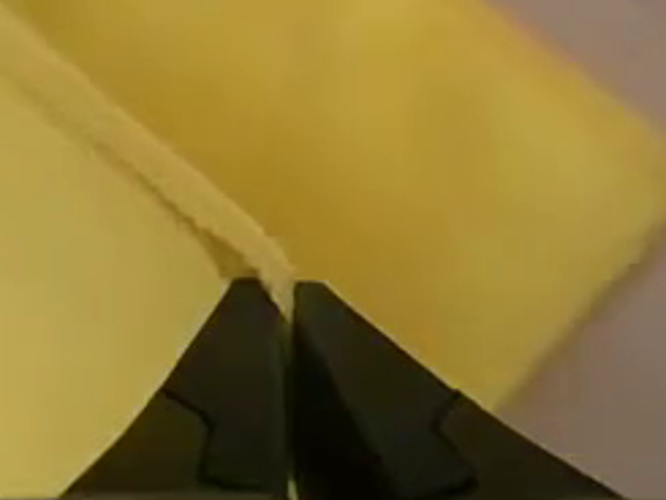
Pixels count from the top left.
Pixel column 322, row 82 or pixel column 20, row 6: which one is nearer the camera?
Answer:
In the depth comparison of pixel column 322, row 82 and pixel column 20, row 6, the closer one is pixel column 322, row 82.
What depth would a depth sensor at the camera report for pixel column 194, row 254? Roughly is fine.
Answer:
The scene depth at pixel column 194, row 254 is 17 centimetres.
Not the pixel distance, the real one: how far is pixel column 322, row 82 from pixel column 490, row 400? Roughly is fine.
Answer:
In the real scene, pixel column 322, row 82 and pixel column 490, row 400 are separated by 6 centimetres, point to point.
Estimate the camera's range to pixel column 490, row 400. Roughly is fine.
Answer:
Along the camera's viewing axis, pixel column 490, row 400 is 14 centimetres out.
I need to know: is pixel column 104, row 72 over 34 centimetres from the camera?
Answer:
nope
